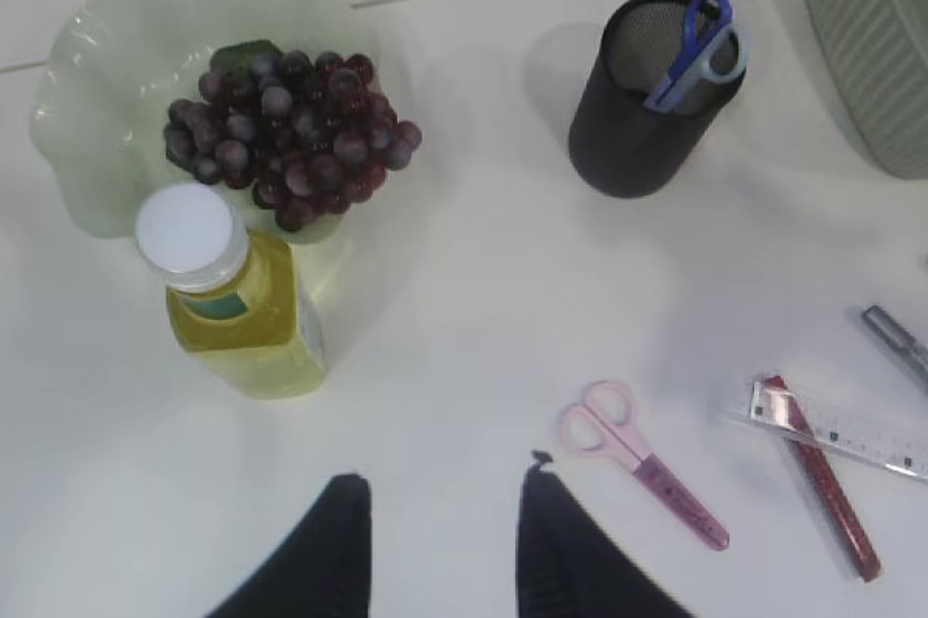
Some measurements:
Input: is the bottle left of the jaws
(yes/no)
Output: yes
Input: How far away from the fingertips is the pen holder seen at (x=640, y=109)? Answer in millimetres. No need to be exact.
Output: 361mm
Input: How far forward must the end effector still travel before its fingertips draw even with the bottle? Answer in millimetres. No need to be exact.
Output: 213mm
